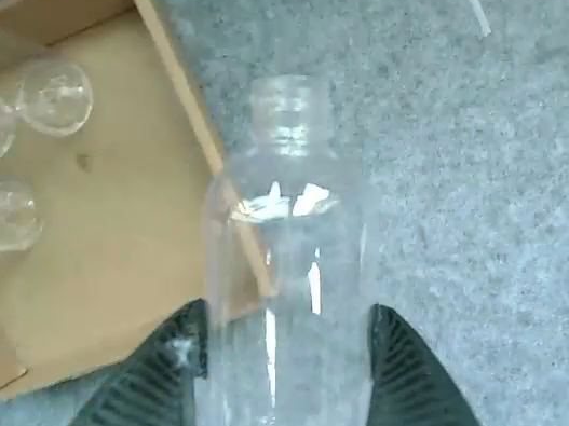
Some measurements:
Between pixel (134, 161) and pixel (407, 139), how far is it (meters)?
0.136
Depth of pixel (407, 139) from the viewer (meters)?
0.238
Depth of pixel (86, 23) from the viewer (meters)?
0.233
